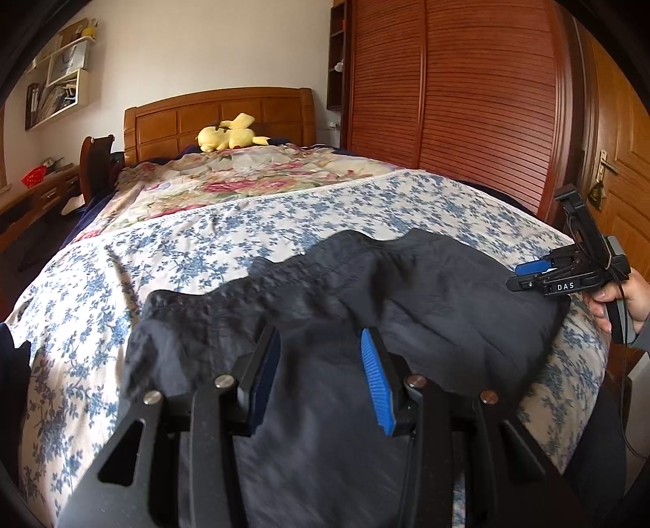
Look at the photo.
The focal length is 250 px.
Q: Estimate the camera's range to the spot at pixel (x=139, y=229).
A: 534 millimeters.
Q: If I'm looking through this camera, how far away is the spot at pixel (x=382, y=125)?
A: 1259 millimeters.
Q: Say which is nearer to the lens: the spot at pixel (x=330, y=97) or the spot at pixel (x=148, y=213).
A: The spot at pixel (x=148, y=213).
